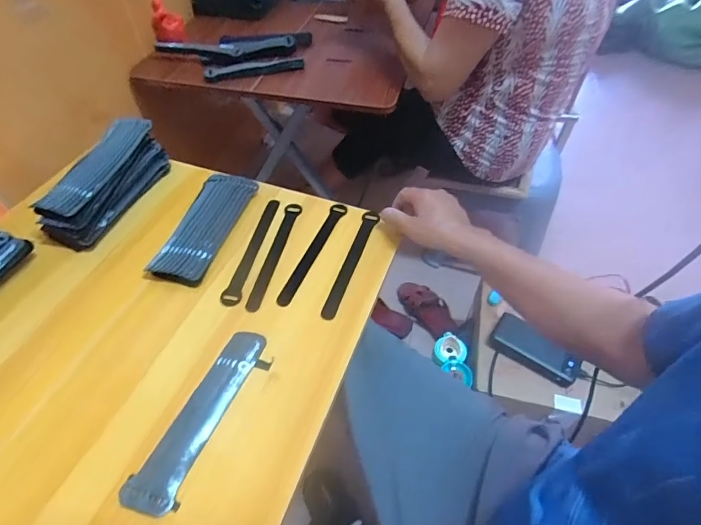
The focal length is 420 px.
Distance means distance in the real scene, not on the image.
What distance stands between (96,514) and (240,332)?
0.217 m

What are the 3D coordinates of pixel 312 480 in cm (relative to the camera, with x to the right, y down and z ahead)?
(-7.6, 43.4, 82.7)

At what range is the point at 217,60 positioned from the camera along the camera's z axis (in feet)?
2.832

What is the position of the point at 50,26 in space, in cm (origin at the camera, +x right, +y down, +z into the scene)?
(-59.2, -46.7, 82.1)

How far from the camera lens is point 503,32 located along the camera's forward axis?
67.1cm

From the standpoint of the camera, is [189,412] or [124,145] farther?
[124,145]

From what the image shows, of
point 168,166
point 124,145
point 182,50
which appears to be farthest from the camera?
point 182,50

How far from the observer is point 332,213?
2.088 ft

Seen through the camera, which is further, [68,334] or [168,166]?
[168,166]

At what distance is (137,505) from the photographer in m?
0.392

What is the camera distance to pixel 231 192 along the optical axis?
65.0 cm

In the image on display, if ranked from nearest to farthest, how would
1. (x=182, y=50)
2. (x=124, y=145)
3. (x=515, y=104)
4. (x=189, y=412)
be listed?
(x=189, y=412), (x=124, y=145), (x=515, y=104), (x=182, y=50)

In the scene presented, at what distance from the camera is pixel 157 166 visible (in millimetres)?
677

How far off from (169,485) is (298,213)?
0.386 m

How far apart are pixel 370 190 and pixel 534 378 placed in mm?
680

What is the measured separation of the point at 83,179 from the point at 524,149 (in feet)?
2.549

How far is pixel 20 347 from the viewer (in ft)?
1.772

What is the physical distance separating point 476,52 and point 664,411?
0.631 metres

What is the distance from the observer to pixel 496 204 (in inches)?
38.98

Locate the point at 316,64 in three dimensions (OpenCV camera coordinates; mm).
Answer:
(-73, -419, 880)

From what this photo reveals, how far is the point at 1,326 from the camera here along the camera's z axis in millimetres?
534

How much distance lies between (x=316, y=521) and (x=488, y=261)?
62.1cm

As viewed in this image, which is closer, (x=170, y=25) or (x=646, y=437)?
(x=646, y=437)
